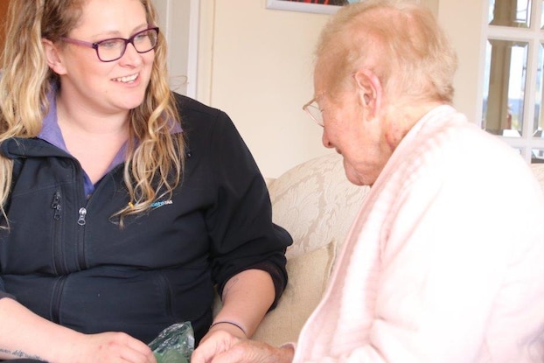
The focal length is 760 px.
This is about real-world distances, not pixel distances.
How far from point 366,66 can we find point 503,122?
2.50m

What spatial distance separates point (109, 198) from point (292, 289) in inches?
17.3

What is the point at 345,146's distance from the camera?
1.15 metres

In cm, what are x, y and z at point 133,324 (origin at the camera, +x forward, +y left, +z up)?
(153, 28, -29)

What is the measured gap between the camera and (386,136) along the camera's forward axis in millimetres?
1112

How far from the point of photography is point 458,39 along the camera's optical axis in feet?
10.6

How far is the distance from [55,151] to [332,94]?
667mm

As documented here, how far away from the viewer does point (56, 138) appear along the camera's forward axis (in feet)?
5.18

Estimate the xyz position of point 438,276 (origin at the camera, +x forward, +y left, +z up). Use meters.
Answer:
(0.89, -0.20, -0.11)

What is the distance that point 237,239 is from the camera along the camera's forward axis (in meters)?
1.64

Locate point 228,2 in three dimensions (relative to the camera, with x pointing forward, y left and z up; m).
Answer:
(3.25, 0.19, 0.77)

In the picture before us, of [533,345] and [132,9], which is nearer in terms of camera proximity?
[533,345]

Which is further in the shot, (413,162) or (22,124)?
(22,124)

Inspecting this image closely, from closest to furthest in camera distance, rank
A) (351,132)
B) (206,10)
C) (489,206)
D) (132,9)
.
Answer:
(489,206), (351,132), (132,9), (206,10)

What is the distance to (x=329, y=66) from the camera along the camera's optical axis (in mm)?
1135

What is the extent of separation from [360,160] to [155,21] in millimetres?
703

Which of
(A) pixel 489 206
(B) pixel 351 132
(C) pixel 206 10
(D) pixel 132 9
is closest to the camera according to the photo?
(A) pixel 489 206

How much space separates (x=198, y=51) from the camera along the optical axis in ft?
10.7

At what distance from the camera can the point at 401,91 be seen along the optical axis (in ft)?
3.53

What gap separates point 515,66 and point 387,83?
8.33 ft

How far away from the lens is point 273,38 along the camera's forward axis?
131 inches

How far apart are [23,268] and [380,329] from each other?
0.88 metres

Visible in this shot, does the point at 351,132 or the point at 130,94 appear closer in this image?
the point at 351,132
